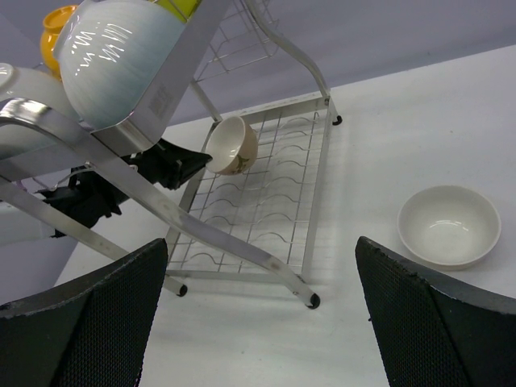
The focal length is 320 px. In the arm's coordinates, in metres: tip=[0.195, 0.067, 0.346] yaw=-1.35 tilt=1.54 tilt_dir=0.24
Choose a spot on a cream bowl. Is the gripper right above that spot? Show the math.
Cream bowl: pixel (20, 82)
Going straight down, the gripper lands at: (386, 364)
Offset right in the image ~ -0.241 m
Offset up in the image ~ 0.207 m
Image right, in the arm's axes = (cos(yaw), sin(yaw)) = (cos(-1.35), sin(-1.35)) = (0.219, -0.976)
Image up, in the arm's axes = (-sin(yaw), cos(yaw)) = (0.976, 0.219)
Move = offset right * image right + offset up * image up = -0.241 * (0.219, -0.976) + 0.207 * (0.976, 0.219) = (0.149, 0.281) m
Target = tip + move = (0.195, 0.067) + (0.149, 0.281) = (0.344, 0.348) m
Length of the move = sqrt(0.149**2 + 0.281**2) = 0.318 m
Lined up (within 0.02 m)? 0.318 >= 0.02, so no
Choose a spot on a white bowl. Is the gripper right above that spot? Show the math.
White bowl: pixel (448, 223)
Going straight down, the gripper lands at: (386, 364)
Offset right in the image ~ 0.124 m
Offset up in the image ~ 0.169 m
Image right, in the arm's axes = (cos(yaw), sin(yaw)) = (cos(-1.35), sin(-1.35)) = (0.219, -0.976)
Image up, in the arm's axes = (-sin(yaw), cos(yaw)) = (0.976, 0.219)
Move = offset right * image right + offset up * image up = 0.124 * (0.219, -0.976) + 0.169 * (0.976, 0.219) = (0.192, -0.084) m
Target = tip + move = (0.195, 0.067) + (0.192, -0.084) = (0.387, -0.017) m
Length of the move = sqrt(0.192**2 + (-0.084)**2) = 0.210 m
Lined up (within 0.02 m)? 0.210 >= 0.02, so no
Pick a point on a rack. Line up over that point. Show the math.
Rack: pixel (97, 149)
Going straight down, the gripper lands at: (386, 364)
Offset right in the image ~ -0.135 m
Offset up in the image ~ 0.103 m
Image right, in the arm's axes = (cos(yaw), sin(yaw)) = (cos(-1.35), sin(-1.35)) = (0.219, -0.976)
Image up, in the arm's axes = (-sin(yaw), cos(yaw)) = (0.976, 0.219)
Move = offset right * image right + offset up * image up = -0.135 * (0.219, -0.976) + 0.103 * (0.976, 0.219) = (0.071, 0.154) m
Target = tip + move = (0.195, 0.067) + (0.071, 0.154) = (0.266, 0.221) m
Length of the move = sqrt(0.071**2 + 0.154**2) = 0.170 m
Already lined up (within 0.02 m)? 0.170 >= 0.02, so no
